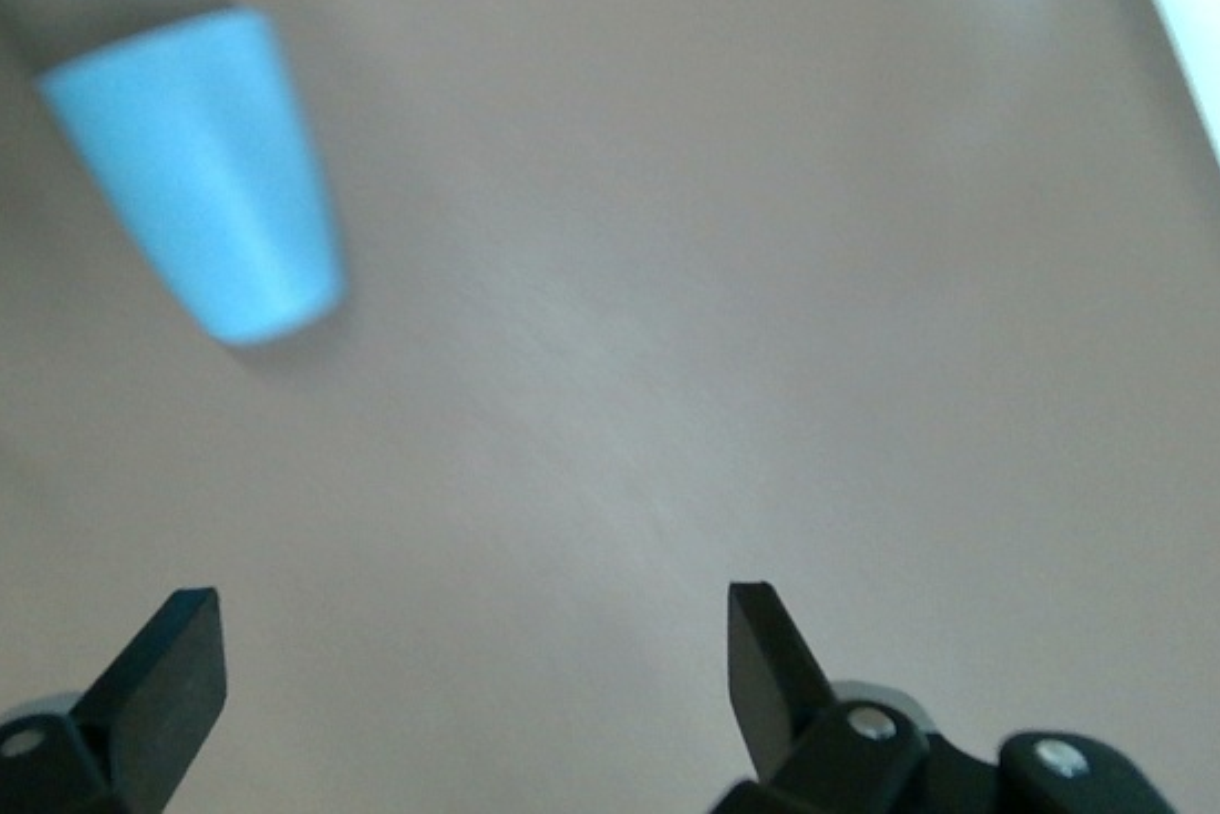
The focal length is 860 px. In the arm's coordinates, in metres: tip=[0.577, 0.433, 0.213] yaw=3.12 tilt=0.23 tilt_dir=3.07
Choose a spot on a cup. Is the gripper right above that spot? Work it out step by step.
Cup: at (207, 205)
Where the gripper would land: (390, 363)
Gap right in the picture ≈ -0.067 m
Gap up in the picture ≈ 0.072 m
Picture right, in the arm's axes = (cos(yaw), sin(yaw)) = (cos(3.12), sin(3.12)) = (-1.000, 0.022)
Picture up, in the arm's axes = (-sin(yaw), cos(yaw)) = (-0.022, -1.000)
Move = gap right · picture right + gap up · picture up = -0.067 · (-1.000, 0.022) + 0.072 · (-0.022, -1.000) = (0.065, -0.073) m
Goal = tip + move = (0.577, 0.433) + (0.065, -0.073) = (0.642, 0.360) m
Length of the move = √(0.065² + (-0.073)²) = 0.098 m
Lined up (within 0.02 m)? 0.098 ≥ 0.02, so no
